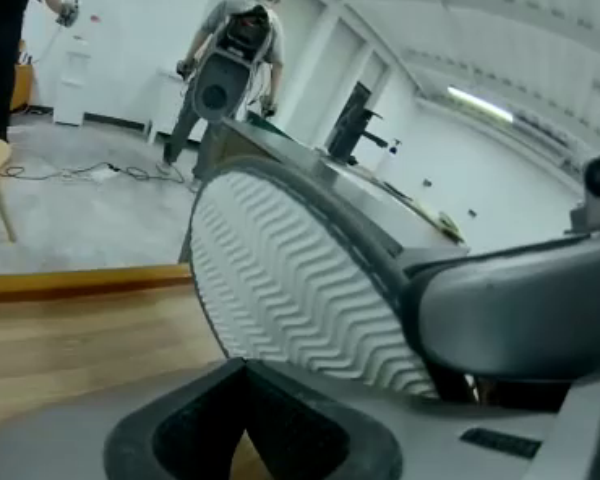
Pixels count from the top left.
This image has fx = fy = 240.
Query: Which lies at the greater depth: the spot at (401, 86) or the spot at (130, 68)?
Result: The spot at (401, 86).
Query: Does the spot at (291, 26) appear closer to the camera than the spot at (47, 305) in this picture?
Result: No.
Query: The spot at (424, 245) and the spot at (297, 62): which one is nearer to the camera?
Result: The spot at (424, 245).
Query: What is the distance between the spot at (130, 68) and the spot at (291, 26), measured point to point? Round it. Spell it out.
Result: Two hundred nine centimetres.
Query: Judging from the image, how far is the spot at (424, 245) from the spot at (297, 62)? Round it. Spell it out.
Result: Three hundred sixty-seven centimetres.
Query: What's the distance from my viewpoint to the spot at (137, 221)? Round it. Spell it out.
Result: One hundred fourteen centimetres.
